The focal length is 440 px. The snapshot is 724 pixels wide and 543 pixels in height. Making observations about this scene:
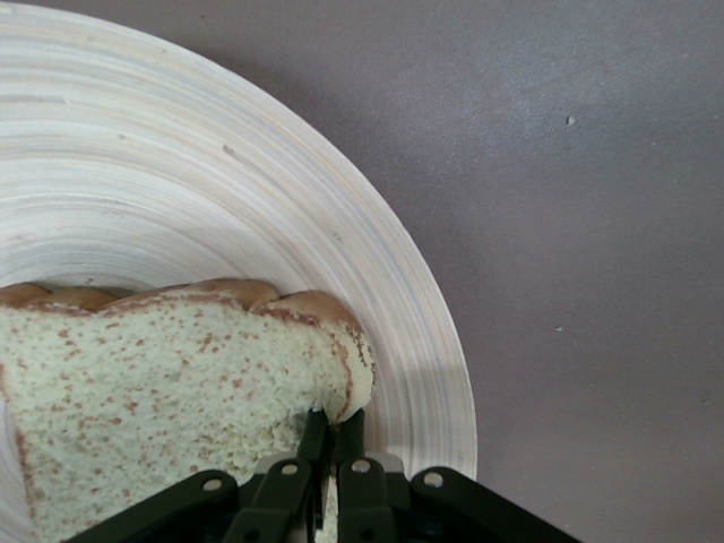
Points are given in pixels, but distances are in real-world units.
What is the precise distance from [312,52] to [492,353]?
0.144 meters

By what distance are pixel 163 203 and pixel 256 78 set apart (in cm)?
5.9

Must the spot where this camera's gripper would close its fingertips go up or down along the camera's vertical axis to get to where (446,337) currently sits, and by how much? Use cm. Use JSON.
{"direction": "up", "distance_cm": 3.6}

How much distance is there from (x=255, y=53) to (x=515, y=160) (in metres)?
0.110

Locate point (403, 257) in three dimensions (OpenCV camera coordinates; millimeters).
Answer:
(14, -6, 157)

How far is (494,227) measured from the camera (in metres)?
0.181

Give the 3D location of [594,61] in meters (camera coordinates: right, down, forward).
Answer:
(0.090, -0.083, 0.169)

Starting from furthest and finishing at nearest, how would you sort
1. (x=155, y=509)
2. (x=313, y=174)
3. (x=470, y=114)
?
(x=470, y=114) > (x=313, y=174) > (x=155, y=509)

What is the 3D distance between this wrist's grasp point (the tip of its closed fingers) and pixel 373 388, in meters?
0.022

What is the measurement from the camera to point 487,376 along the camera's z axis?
0.636 feet

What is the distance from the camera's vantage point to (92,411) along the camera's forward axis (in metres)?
0.165

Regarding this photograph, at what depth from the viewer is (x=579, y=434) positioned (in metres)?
0.201

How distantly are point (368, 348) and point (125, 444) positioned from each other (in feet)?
0.338

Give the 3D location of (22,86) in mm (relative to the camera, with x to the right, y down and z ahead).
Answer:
(-105, -57, 133)

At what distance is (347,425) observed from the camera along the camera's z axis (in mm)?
145

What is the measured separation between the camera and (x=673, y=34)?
16.8cm

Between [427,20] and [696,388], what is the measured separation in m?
0.198

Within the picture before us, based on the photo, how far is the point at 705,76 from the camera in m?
0.171

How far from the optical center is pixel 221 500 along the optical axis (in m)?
0.105

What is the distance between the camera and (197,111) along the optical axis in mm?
141

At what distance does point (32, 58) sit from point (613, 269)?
0.222 metres

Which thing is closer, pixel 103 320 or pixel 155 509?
pixel 155 509

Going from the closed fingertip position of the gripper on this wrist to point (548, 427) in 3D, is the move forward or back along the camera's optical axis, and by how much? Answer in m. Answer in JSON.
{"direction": "forward", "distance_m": 0.036}

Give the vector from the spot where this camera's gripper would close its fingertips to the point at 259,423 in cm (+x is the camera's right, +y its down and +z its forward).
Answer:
(-2.9, -0.3, 0.0)

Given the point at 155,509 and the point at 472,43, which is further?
the point at 472,43

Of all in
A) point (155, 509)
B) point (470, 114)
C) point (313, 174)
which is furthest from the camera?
point (470, 114)
